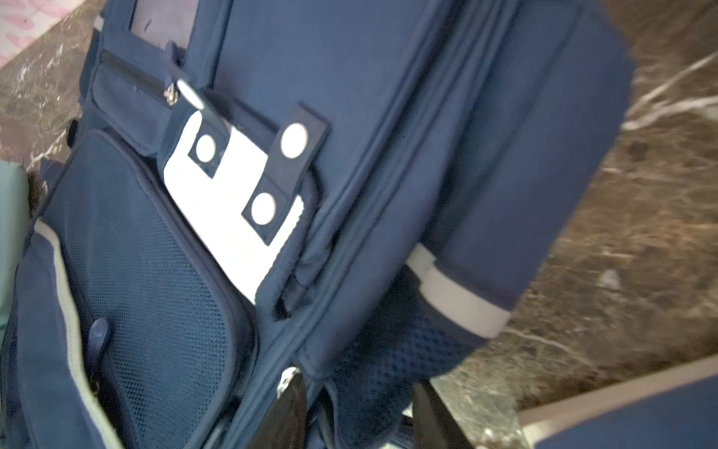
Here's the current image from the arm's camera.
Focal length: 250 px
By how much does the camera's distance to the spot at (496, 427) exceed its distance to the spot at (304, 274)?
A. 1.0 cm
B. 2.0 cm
B.
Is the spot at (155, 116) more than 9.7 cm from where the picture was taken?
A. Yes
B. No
A.
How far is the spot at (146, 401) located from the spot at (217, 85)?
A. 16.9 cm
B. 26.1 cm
A.
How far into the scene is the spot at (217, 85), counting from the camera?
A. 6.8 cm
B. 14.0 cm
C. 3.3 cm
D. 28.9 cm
B.
